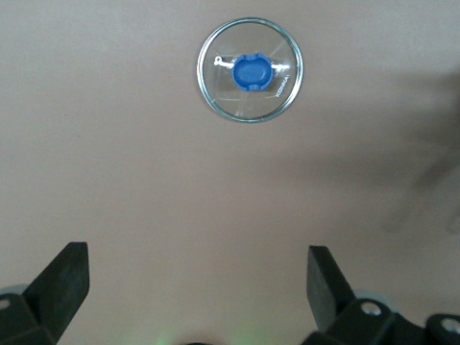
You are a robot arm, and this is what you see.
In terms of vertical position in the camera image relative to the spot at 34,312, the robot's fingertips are further up.
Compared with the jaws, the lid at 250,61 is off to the right.
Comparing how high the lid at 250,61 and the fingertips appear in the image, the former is higher.
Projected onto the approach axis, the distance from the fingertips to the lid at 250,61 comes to 408 millimetres.
